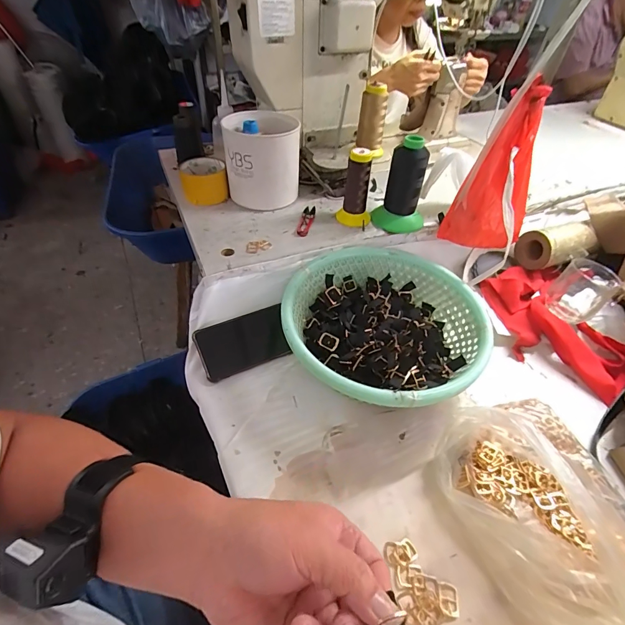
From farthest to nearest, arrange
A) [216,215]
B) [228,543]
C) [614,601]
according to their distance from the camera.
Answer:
[216,215] → [614,601] → [228,543]

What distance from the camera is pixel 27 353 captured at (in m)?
1.49

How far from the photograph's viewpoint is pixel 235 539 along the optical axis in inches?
7.98

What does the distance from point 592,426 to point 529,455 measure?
12.1cm

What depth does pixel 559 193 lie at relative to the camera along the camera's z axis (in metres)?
0.74

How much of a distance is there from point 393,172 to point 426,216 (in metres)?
0.12

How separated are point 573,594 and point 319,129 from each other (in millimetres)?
756

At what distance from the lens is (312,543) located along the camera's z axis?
0.20 meters

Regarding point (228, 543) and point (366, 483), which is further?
point (366, 483)

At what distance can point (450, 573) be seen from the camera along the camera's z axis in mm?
359

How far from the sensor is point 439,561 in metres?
0.37

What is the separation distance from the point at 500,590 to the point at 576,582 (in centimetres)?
6.4

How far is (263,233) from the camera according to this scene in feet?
2.01

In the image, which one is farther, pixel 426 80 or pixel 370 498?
pixel 426 80

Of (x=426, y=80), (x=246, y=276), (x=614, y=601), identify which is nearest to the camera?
(x=614, y=601)

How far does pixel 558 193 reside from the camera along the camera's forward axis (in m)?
0.74

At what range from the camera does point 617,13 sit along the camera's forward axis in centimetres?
140.0

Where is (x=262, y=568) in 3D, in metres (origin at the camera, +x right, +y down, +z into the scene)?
(-0.027, 0.138, 0.199)

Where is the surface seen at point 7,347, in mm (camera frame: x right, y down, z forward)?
(-1245, 141, 1507)

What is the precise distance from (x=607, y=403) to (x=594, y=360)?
59 mm

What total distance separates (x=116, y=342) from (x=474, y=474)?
1.53m

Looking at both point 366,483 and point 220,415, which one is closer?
point 366,483

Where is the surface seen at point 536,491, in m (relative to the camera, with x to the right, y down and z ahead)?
(0.247, 0.197, 0.407)
